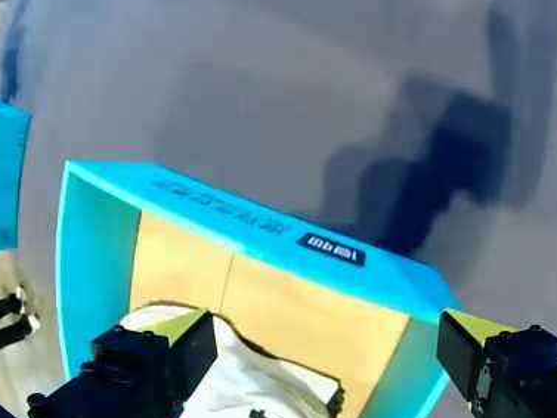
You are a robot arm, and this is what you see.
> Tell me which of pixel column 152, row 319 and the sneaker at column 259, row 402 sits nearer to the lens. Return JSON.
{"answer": "sneaker at column 259, row 402"}
